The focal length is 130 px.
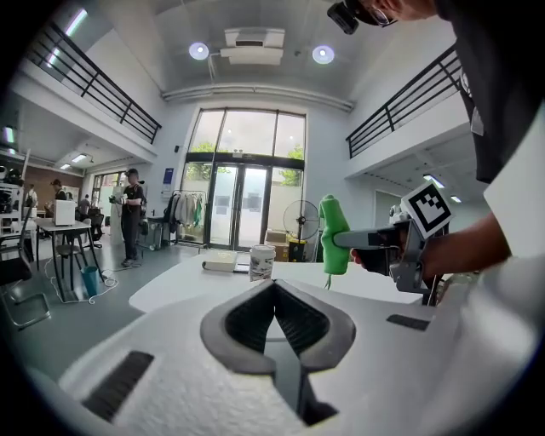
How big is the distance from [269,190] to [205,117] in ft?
10.809

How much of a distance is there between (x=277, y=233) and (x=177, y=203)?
8.152 ft

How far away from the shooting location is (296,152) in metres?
3.526

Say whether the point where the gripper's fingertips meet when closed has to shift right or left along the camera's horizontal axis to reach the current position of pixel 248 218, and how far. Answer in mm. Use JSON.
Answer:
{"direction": "left", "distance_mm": 676}

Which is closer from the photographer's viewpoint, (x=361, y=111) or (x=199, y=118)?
(x=361, y=111)

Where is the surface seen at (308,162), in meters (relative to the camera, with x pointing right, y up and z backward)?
(0.968, 1.480, -3.287)

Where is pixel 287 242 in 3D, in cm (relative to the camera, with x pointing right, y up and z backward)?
(33.6, -61.2, -298.3)

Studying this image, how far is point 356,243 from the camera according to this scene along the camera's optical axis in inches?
7.10

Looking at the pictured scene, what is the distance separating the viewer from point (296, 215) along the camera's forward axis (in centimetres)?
325.7

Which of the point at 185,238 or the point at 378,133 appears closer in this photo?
the point at 378,133

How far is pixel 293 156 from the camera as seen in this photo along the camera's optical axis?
3515 mm

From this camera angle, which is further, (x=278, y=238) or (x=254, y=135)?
(x=254, y=135)

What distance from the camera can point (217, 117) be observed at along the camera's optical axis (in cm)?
334.2

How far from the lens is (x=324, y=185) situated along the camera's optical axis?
330.9cm

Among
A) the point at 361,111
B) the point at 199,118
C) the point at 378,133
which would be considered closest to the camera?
the point at 378,133

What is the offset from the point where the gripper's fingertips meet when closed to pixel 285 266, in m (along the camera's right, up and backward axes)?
(0.072, -0.268, -0.670)

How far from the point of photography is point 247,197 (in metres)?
3.405

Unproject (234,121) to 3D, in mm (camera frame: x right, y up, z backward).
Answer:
(-1199, 2967, -3384)

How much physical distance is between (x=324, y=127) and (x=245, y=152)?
2.516 metres

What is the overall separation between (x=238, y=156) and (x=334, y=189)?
111.12 inches

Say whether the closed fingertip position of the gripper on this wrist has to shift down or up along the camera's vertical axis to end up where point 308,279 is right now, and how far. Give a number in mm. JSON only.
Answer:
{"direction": "down", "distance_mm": 274}

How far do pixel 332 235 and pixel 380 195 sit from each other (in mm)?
4727

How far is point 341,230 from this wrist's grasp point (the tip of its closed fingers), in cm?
15.1

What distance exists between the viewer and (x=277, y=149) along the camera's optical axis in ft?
11.374

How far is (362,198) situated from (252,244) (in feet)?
11.432

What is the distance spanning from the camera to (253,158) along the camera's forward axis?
11.024ft

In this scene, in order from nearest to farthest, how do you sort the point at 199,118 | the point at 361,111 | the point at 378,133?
the point at 378,133, the point at 361,111, the point at 199,118
